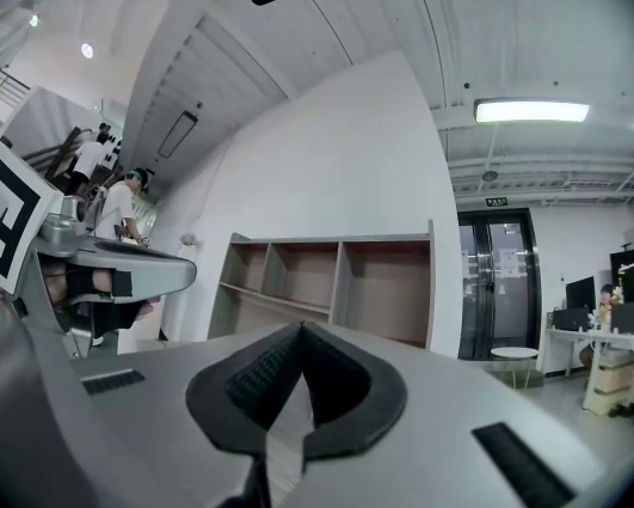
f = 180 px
Operator: Give me the depth of pixel (172, 195).
1: 87 cm
2: 49 cm
3: 157 cm
4: 280 cm
Robot: 4
Operator: How far into the scene is pixel (214, 287), counting from the camera?
1: 108 cm
2: 60 cm
Robot: 1
Operator: Camera distance of pixel (375, 140)?
1: 342 cm
2: 160 cm
3: 732 cm
4: 75 cm
Robot: 4
Operator: How far is pixel (188, 196) from me, looking through this camera?
1: 208 cm
2: 141 cm
Robot: 1
Operator: Of pixel (159, 185) and pixel (219, 295), which is a longer way from the camera?
1: pixel (219, 295)
2: pixel (159, 185)
Robot: 2
Operator: For this image, determine the depth of pixel (332, 307).
1: 30 cm
2: 50 cm
Robot: 2
Operator: If you measured straight from pixel (188, 196) to pixel (332, 307) with a ruler, what would you get?
1: 400 cm
2: 260 cm
Robot: 2
Operator: Give me the direct distance from pixel (172, 195) to pixel (214, 287).
1: 640 cm
2: 308 cm
3: 148 cm
4: 1331 cm
Robot: 2
